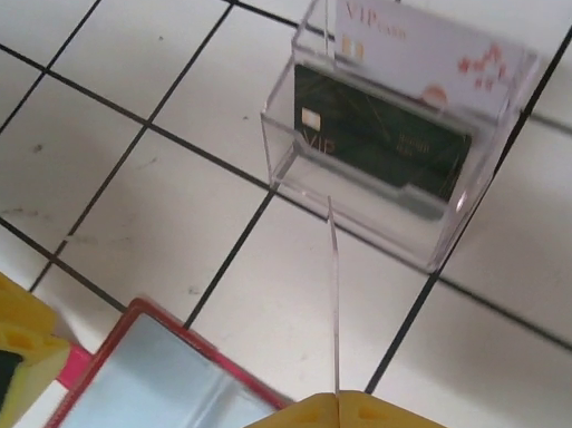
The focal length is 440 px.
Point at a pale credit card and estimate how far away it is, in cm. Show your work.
Location: (438, 61)
Edges: (336, 25), (510, 88)
Size in pixels = √((510 − 336)² + (88 − 25)²) = 185 px
Real size ≈ 8.5 cm
Depth = focal length × real size ÷ size in pixels = 440 × 8.5 ÷ 185 = 20.2 cm
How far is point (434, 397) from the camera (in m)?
0.203
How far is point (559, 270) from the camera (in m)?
0.207
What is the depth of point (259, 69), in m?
0.270
